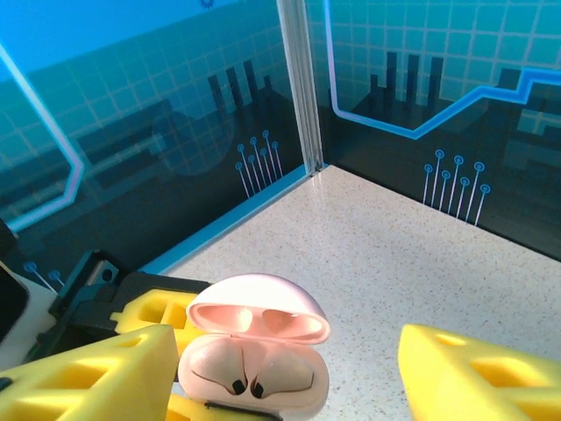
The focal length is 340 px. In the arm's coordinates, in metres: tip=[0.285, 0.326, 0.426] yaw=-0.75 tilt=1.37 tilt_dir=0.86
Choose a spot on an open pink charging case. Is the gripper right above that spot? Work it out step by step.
Open pink charging case: pixel (289, 390)
Going straight down, the gripper lands at: (295, 369)
Offset right in the picture ≈ -0.003 m
Offset up in the picture ≈ -0.004 m
Picture right, in the arm's axes = (cos(yaw), sin(yaw)) = (cos(-0.75), sin(-0.75)) = (0.732, -0.682)
Picture up, in the arm's axes = (-sin(yaw), cos(yaw)) = (0.682, 0.732)
Move = offset right · picture right + offset up · picture up = -0.003 · (0.732, -0.682) + (-0.004) · (0.682, 0.732) = (-0.005, -0.001) m
New position = tip + move = (0.285, 0.326) + (-0.005, -0.001) = (0.280, 0.325) m
Distance to move = √((-0.005)² + (-0.001)²) = 0.005 m
Lined up (within 0.02 m)? 0.005 < 0.02, so yes
